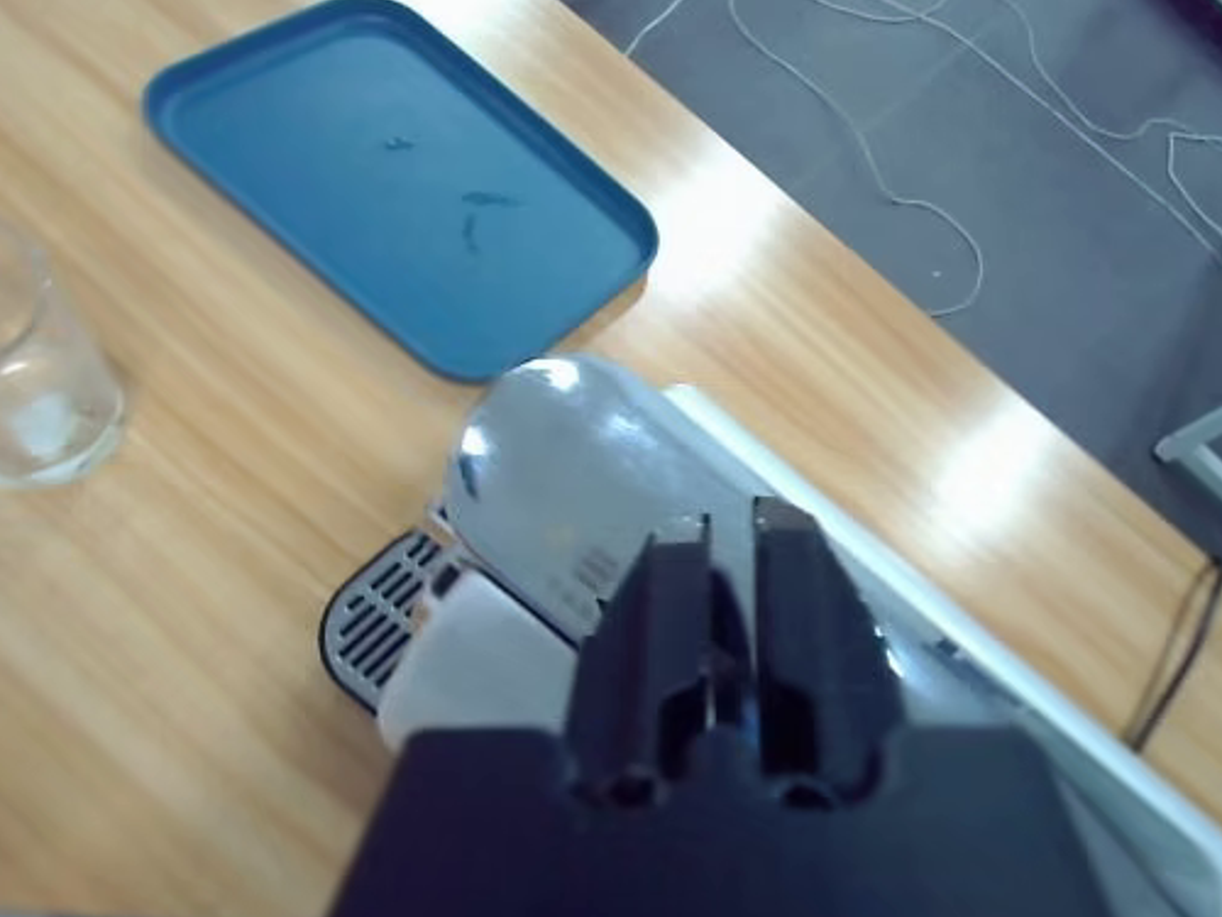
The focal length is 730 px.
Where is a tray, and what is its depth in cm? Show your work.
Pixel: (340, 121)
Opposite edges: (242, 36), (579, 322)
Apparent span = sqrt((579 - 242)^2 + (322 - 36)^2) = 442 px
Actual span: about 23.7 cm
Distance from the camera = focal length * actual span / apparent span = 730 * 23.7 / 442 = 39.1 cm
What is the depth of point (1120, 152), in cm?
207.9
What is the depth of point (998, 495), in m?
0.455
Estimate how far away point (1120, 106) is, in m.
2.181
